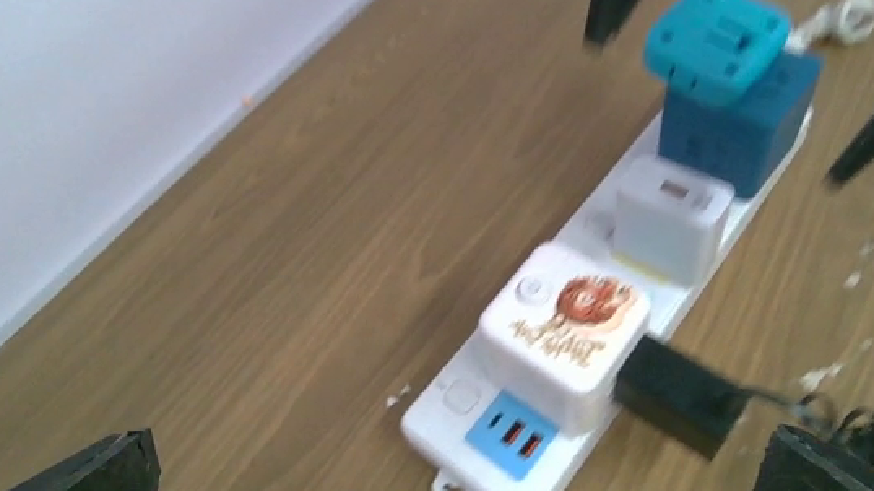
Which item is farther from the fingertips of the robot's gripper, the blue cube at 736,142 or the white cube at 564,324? the blue cube
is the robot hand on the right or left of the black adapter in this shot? left
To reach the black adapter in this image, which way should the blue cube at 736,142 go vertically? down
